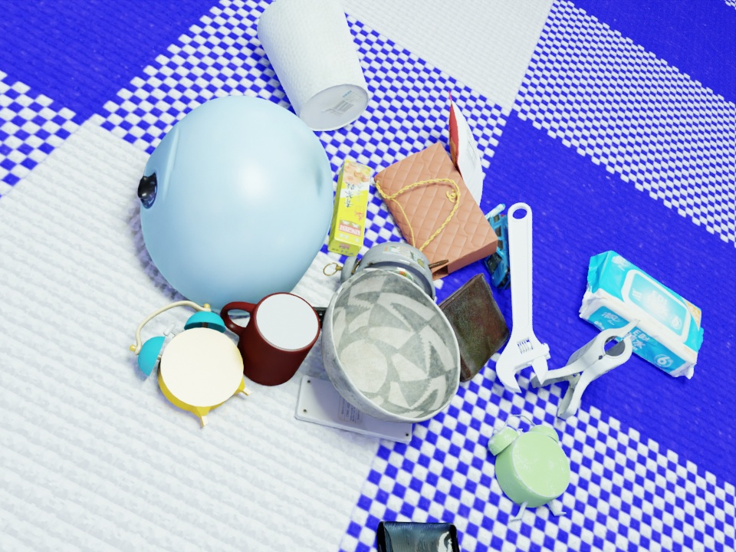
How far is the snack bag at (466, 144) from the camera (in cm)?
104.7
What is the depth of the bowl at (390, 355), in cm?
79.3
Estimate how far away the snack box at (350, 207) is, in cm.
95.2
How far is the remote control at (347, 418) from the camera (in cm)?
79.7
